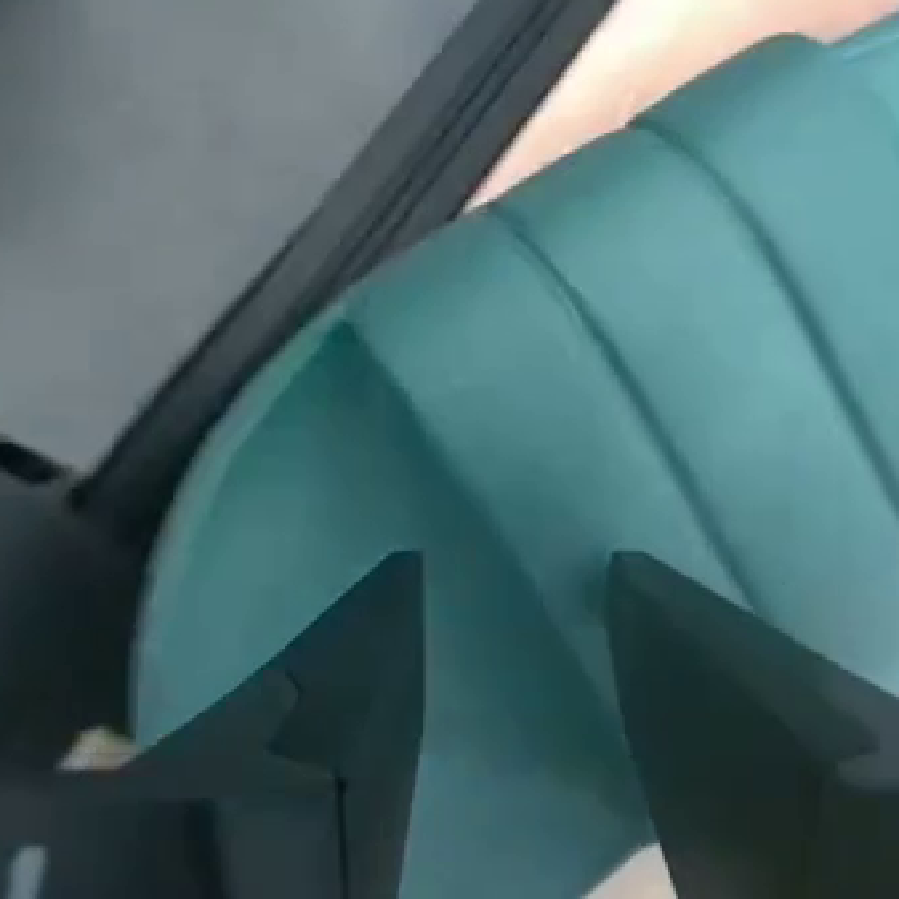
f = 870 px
[request] Is the closest approach of the TCP's axis to the strap at (775, 347) within 1.1 inches? Reply YES or NO.
[reply] NO
[request] For this image, determine the depth of the strap at (775, 347). Round it.
[reply] It's roughly 5 inches from the lens.
